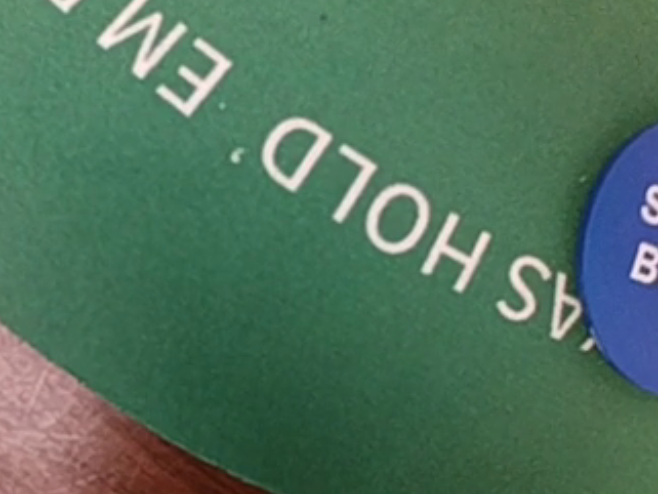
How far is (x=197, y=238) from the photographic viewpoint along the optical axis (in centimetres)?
10.2

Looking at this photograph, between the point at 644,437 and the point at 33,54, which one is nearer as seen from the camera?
the point at 33,54

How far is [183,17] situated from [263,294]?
0.043 metres

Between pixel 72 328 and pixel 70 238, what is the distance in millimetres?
14

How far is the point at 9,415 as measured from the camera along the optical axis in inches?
4.06

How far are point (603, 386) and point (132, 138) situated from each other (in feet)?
0.289

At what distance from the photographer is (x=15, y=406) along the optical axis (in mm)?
103

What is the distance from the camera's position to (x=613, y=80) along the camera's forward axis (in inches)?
4.24

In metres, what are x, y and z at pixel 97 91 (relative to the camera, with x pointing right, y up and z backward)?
(-0.034, 0.023, -0.097)

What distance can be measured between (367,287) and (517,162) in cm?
3.1

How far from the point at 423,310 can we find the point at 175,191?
42 mm

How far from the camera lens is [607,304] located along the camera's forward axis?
109 millimetres

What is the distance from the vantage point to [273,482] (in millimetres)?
108

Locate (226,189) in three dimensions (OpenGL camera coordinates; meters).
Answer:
(-0.015, 0.008, -0.101)

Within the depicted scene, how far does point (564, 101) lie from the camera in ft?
0.351

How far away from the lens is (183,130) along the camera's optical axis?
0.099 meters

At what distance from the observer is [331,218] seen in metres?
0.104

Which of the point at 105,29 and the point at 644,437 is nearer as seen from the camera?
the point at 105,29

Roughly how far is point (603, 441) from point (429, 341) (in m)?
0.040

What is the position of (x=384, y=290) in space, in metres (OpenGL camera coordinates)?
(0.008, -0.007, -0.107)
